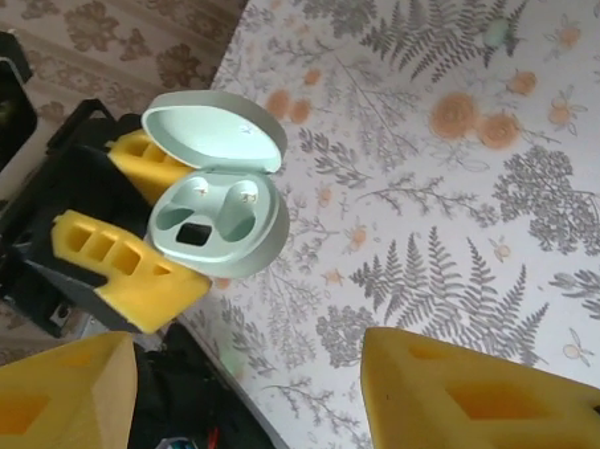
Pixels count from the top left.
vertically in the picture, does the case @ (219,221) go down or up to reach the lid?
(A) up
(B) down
A
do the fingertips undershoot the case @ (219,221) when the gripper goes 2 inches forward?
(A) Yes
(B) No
A
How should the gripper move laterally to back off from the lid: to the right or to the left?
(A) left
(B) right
B
